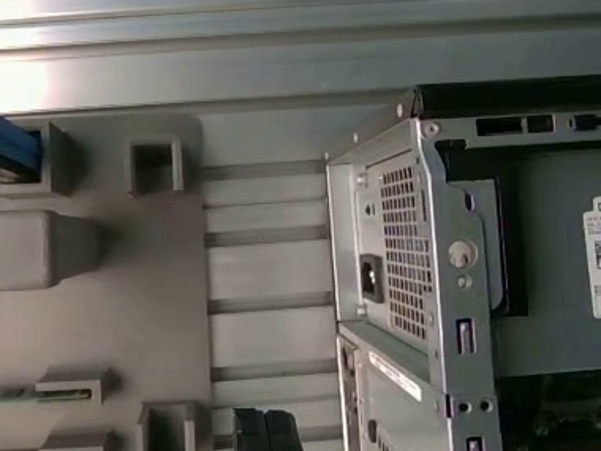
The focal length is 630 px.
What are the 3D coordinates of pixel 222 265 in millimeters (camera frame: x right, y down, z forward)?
(-47, 23, 371)

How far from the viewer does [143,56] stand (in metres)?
0.364

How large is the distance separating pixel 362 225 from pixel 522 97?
0.490 ft

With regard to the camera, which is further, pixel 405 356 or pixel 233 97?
pixel 233 97

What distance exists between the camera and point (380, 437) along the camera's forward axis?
297mm

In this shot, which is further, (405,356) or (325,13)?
(325,13)

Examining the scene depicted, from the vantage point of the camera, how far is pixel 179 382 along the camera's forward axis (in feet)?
1.192

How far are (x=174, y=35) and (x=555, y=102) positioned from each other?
0.752 ft

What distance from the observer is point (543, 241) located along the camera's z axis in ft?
0.757

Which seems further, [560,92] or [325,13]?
[325,13]

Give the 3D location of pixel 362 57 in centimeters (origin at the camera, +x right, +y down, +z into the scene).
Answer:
(3.7, -10.2, 38.3)

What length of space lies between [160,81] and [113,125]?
3.9 centimetres

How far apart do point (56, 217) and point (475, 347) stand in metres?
0.156

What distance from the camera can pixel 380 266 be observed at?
1.076ft

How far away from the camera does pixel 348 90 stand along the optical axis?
0.381 meters

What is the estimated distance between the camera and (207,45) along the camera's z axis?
1.211 ft

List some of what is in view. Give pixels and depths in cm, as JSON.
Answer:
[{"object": "grey fixture plate", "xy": [11, 356], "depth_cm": 34.8}]

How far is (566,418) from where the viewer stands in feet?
1.237
